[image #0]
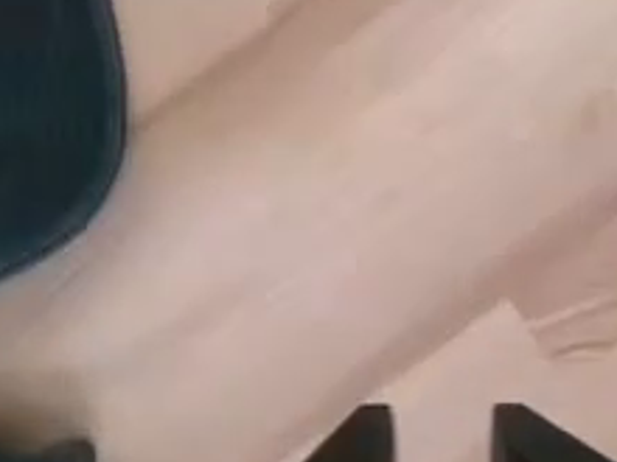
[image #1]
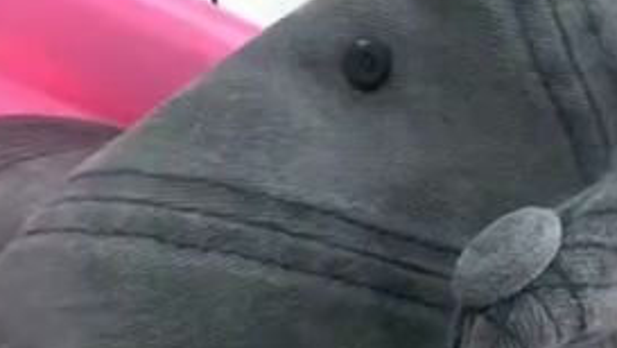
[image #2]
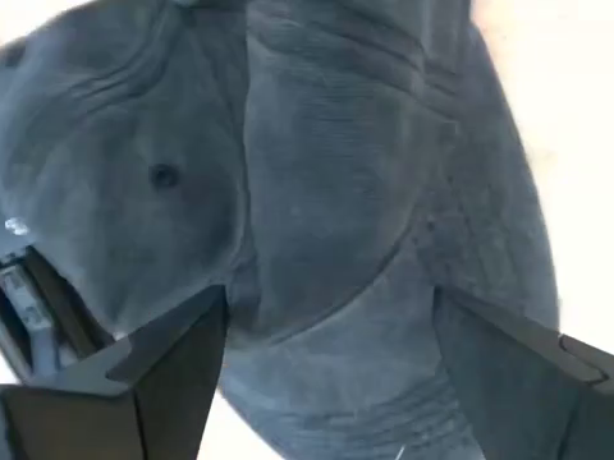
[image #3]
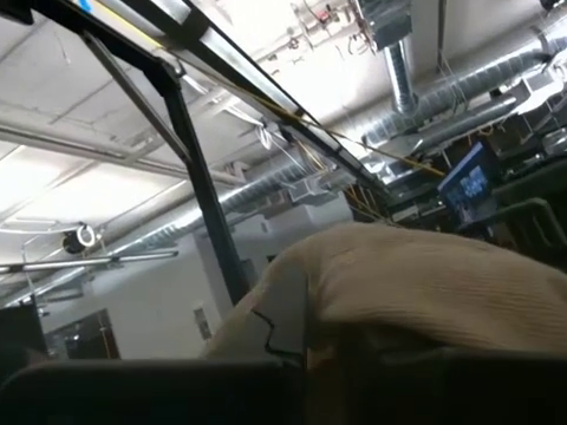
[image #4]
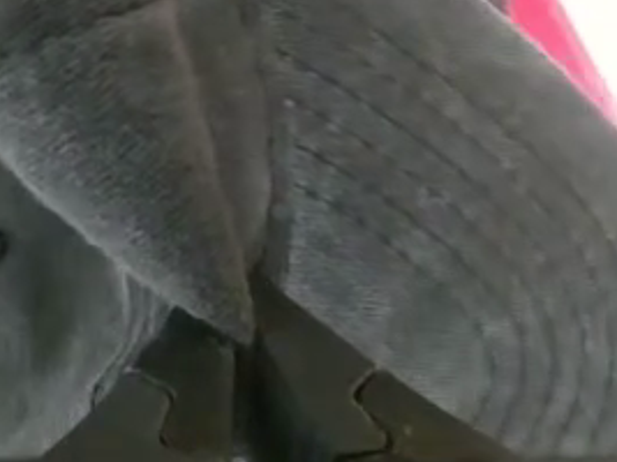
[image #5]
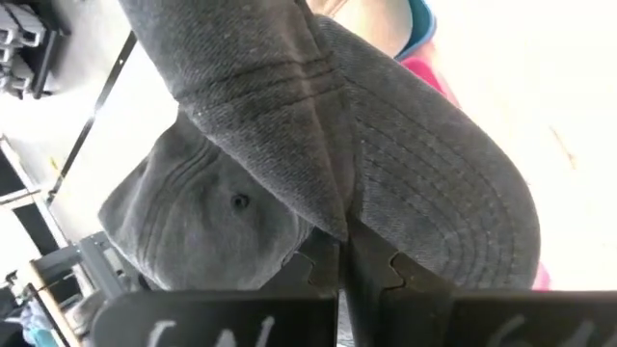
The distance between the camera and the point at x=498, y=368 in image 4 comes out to 12.7 centimetres.
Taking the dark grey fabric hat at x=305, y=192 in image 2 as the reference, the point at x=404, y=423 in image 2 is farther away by 2.2 centimetres.
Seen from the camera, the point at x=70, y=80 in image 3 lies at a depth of 257.7 centimetres.
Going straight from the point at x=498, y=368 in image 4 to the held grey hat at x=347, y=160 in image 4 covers 4.2 centimetres.
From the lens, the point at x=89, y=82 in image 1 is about 22.8 centimetres away.
